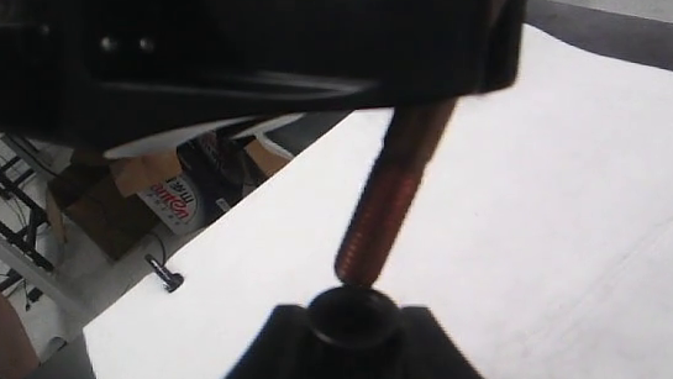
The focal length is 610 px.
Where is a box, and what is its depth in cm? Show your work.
Pixel: (84, 190)
Edge pixels: (65, 170), (136, 242)
Span in the image = sqrt((136 - 65)^2 + (242 - 170)^2) = 101 px
True span ≈ 33.8 cm
Distance from the camera = focal length * true span / span in the image = 610 * 33.8 / 101 = 204.1 cm
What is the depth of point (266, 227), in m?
0.670
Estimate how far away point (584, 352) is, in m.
0.405
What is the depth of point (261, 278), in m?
0.613
